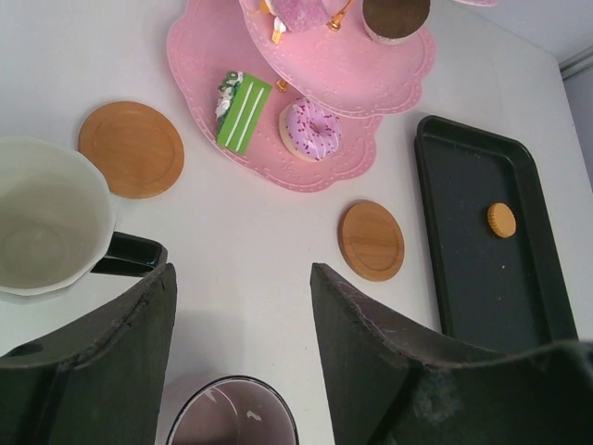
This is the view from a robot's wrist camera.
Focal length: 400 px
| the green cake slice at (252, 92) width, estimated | 3 centimeters |
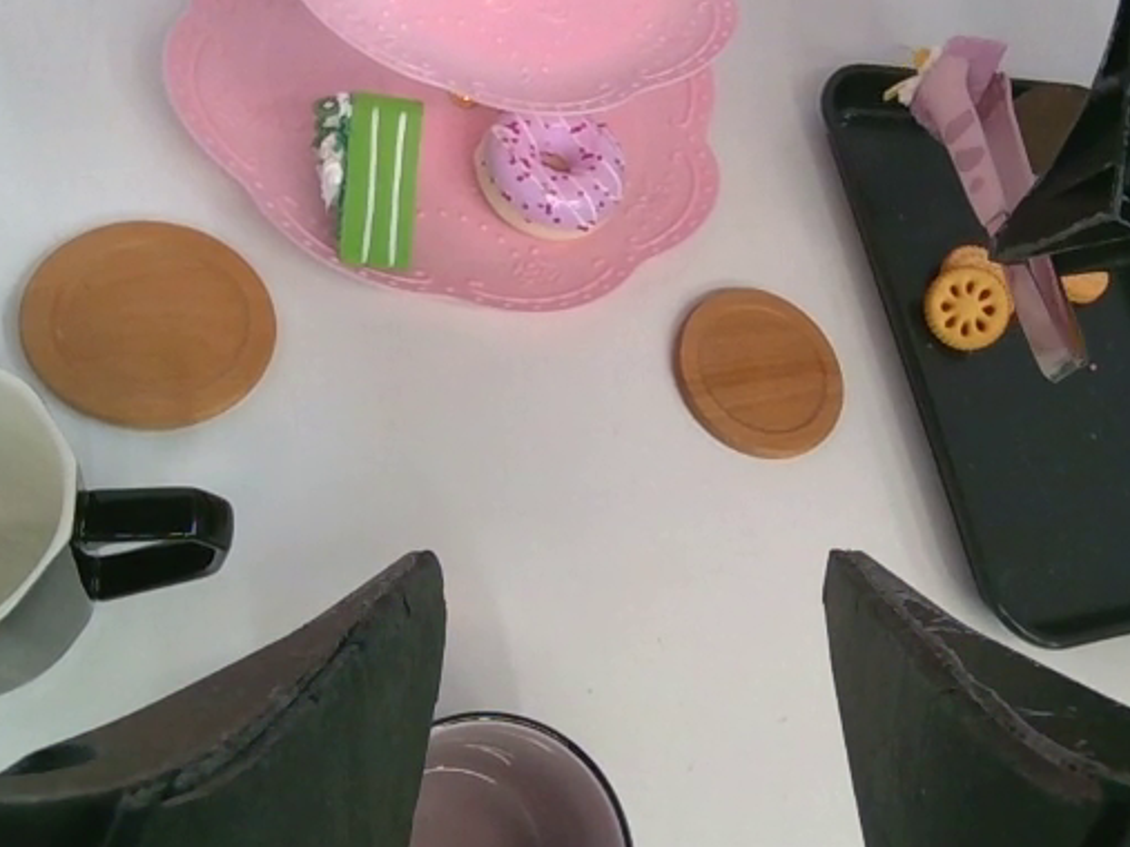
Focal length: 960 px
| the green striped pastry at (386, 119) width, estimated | 3 centimeters |
